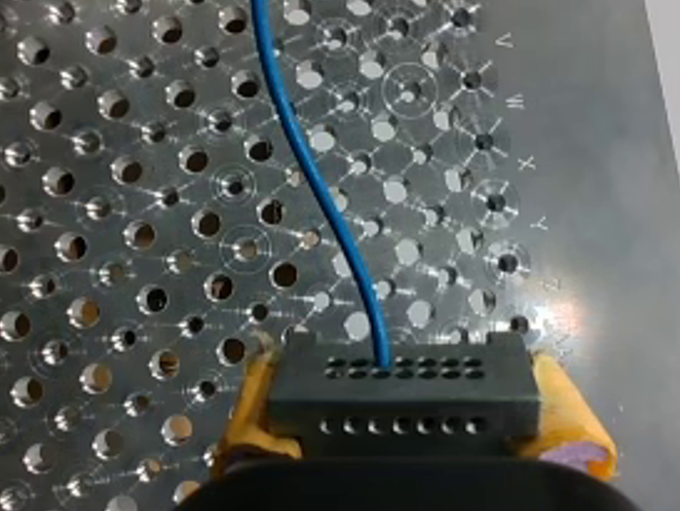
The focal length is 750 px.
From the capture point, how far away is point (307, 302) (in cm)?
23.3

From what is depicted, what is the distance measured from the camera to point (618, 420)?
0.768ft

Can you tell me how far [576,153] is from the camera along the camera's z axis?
23.9cm

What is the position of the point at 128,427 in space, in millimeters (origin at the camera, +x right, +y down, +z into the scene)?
(-63, 52, 229)

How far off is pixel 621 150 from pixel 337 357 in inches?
6.23

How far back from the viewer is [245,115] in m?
0.24

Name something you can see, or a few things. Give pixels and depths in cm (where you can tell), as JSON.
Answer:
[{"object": "thin blue cable", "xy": [315, 183]}, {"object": "black rectangular connector", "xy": [402, 397], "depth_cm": 10.9}]

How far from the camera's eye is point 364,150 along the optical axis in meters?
0.24

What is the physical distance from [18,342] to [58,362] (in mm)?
13

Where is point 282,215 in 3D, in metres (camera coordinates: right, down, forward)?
(-0.018, -0.012, 0.235)

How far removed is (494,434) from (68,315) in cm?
16.0

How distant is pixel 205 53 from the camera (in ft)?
0.78

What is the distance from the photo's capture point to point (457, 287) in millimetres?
235

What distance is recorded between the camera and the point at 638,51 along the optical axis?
0.24m

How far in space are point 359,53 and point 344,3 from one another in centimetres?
1.6
